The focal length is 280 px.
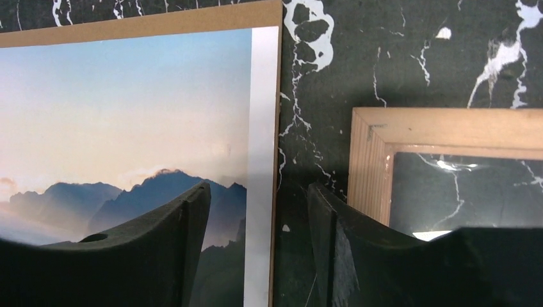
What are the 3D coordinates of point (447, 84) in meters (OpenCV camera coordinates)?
(0.081, -0.033, 0.127)

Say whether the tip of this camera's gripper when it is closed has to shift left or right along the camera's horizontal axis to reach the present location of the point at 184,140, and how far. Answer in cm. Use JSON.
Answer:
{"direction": "left", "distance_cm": 4.8}

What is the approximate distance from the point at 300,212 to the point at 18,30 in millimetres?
265

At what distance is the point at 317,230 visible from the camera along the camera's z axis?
0.122 meters

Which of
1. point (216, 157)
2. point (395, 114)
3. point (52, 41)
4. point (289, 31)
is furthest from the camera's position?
point (52, 41)

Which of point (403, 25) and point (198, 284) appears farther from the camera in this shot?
point (198, 284)

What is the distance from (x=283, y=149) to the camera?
15.7cm

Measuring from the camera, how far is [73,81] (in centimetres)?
20.4

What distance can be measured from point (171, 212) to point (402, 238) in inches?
2.93

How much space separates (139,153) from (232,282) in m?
0.106

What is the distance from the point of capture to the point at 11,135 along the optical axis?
234mm

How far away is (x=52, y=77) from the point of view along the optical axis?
211mm

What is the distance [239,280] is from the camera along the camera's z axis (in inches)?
6.80

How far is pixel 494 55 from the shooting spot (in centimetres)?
12.0

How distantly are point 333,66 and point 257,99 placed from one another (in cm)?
4.5

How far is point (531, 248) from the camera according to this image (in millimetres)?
33

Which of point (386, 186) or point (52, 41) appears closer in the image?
point (386, 186)

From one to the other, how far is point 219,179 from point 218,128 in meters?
0.031

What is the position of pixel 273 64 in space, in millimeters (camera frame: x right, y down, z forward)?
(1, -51, 153)

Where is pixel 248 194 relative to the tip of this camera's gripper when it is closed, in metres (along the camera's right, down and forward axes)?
(-0.006, 0.005, 0.016)

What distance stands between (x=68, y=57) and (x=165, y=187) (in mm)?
125

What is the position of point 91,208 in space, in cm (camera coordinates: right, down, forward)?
(-13.8, 4.0, 21.0)

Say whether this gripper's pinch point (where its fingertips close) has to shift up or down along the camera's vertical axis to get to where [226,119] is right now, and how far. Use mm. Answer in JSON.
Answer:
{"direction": "up", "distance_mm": 39}

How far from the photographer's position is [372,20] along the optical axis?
5.32 inches

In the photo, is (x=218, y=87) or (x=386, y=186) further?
(x=218, y=87)

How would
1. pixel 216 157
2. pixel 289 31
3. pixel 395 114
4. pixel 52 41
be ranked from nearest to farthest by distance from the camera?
pixel 395 114 < pixel 289 31 < pixel 216 157 < pixel 52 41

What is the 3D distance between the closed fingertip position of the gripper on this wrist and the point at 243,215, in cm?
2.7
